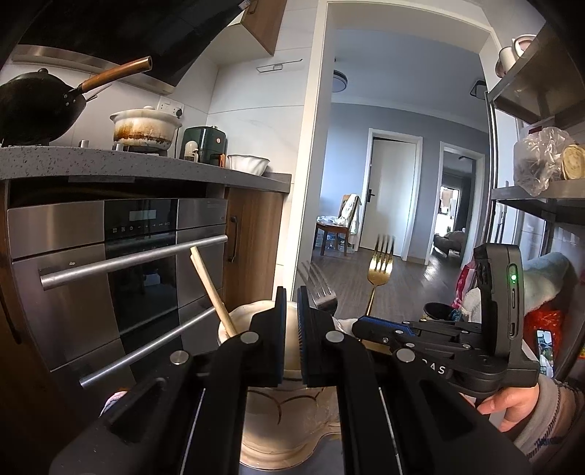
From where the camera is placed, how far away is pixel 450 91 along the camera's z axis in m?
2.027

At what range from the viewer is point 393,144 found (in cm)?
328.2

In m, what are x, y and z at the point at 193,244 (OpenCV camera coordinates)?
(-0.225, 0.011, 0.491)

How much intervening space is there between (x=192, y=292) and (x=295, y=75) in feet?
3.604

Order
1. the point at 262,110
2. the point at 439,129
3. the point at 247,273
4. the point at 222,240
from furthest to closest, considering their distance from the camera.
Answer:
1. the point at 439,129
2. the point at 262,110
3. the point at 247,273
4. the point at 222,240

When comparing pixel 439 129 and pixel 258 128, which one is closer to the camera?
pixel 258 128

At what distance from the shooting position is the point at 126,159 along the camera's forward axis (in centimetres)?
29.3

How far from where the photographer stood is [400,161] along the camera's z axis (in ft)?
10.778

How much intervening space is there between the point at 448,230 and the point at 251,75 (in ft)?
13.856

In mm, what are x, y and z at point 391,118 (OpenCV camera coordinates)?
(1691, -2023, 3091)

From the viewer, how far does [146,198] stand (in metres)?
0.390

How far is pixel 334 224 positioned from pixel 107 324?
309.1 centimetres

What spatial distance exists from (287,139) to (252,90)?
1.305 ft

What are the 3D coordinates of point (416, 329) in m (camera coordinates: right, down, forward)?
(0.120, 0.085, 0.175)

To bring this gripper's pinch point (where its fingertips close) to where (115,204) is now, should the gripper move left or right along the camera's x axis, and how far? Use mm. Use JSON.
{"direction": "left", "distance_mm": 319}

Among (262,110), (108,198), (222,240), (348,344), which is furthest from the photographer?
(262,110)

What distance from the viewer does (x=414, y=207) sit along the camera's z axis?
318.4 centimetres

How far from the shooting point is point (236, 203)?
703 mm

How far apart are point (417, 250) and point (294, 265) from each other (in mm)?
3009

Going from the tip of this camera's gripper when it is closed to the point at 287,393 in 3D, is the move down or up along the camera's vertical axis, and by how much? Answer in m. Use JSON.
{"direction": "down", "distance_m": 0.049}

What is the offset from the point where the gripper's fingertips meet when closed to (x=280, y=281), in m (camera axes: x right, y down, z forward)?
(-0.048, 0.178, 0.999)

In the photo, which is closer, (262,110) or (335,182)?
(262,110)

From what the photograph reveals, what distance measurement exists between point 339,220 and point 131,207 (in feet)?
10.198

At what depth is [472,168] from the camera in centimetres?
296.5

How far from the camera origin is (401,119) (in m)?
3.030

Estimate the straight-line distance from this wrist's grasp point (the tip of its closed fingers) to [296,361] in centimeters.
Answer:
3.9

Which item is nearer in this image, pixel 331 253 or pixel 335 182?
pixel 331 253
